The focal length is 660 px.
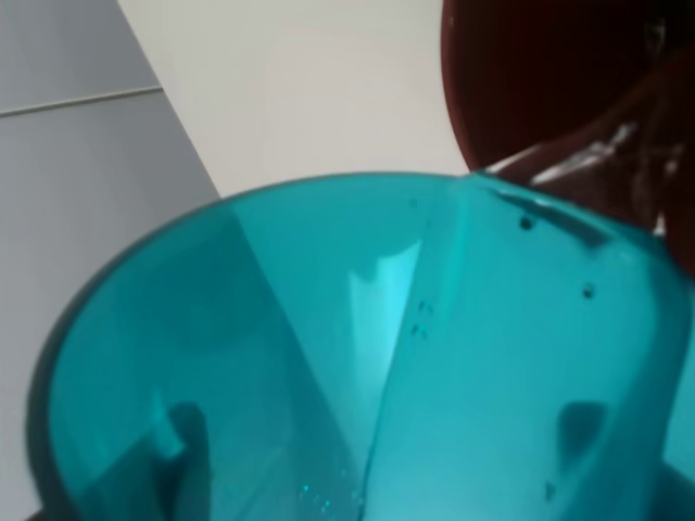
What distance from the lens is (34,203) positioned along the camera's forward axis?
0.494 m

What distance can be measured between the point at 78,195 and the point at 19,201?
1.64 inches

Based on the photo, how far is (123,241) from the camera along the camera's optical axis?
1.703ft

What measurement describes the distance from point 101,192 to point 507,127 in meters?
0.414

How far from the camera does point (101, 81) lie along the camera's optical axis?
1.777 ft

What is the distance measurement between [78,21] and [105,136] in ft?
0.326

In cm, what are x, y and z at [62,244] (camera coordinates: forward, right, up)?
(49.7, -21.2, 0.9)

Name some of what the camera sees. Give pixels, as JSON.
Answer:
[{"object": "red-brown cup", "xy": [544, 76]}, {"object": "teal cup", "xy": [326, 358]}]

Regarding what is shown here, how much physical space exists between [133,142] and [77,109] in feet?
0.157

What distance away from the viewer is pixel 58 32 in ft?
1.751

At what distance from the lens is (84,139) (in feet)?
1.720

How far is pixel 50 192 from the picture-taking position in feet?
1.647

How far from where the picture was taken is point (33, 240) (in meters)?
0.488

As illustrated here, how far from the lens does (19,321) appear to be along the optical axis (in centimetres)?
46.9

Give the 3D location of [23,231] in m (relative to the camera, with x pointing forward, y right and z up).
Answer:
(0.486, -0.235, 0.018)
